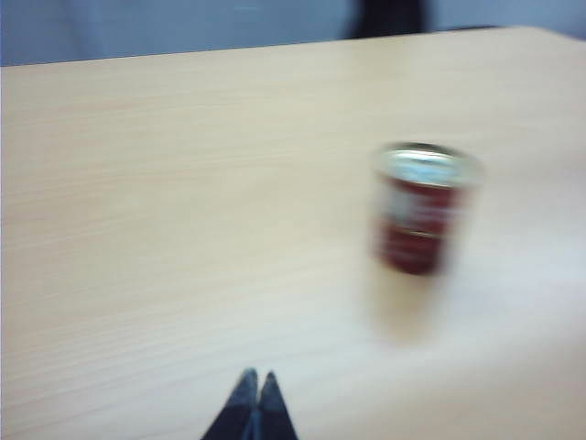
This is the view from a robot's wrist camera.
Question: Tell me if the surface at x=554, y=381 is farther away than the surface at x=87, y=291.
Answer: no

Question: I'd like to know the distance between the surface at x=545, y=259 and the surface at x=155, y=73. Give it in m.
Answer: 0.522

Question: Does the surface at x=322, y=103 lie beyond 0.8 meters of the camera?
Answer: no

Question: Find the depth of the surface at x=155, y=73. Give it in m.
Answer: 0.578

